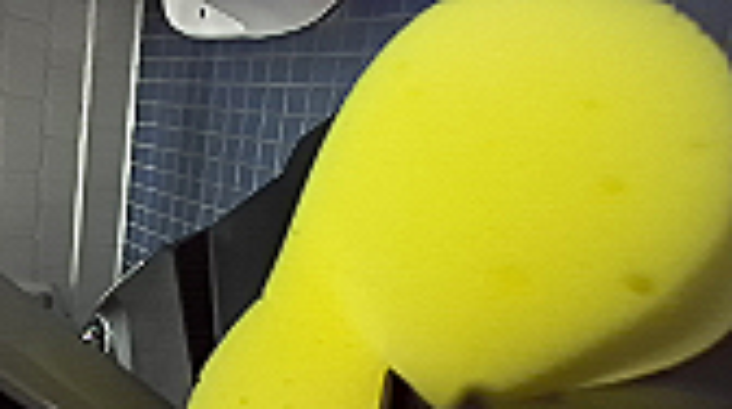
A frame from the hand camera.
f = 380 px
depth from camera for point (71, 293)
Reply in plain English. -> Point (71, 293) is at a depth of 932 millimeters.
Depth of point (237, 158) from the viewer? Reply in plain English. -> Point (237, 158) lies at roughly 750 millimeters from the camera.
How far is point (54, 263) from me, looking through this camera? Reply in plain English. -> Point (54, 263) has a depth from the camera of 895 millimeters.
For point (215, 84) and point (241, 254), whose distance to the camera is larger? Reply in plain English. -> Seen from the camera, of point (215, 84) and point (241, 254) the further one is point (215, 84).
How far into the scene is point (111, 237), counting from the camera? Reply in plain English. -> The camera is separated from point (111, 237) by 973 millimeters.
